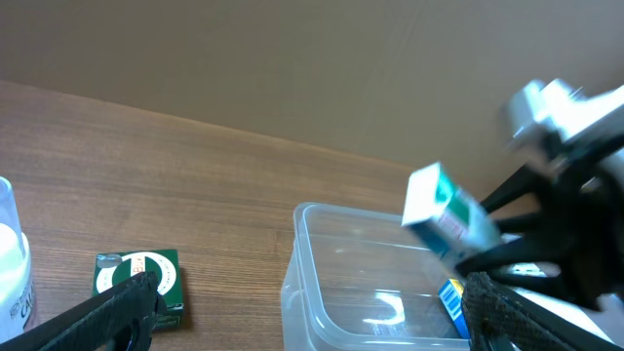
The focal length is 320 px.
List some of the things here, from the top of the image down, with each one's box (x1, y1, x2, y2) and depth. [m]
1. clear plastic bin: [281, 203, 469, 351]; 0.352 m
2. dark green box: [93, 250, 183, 329]; 0.251 m

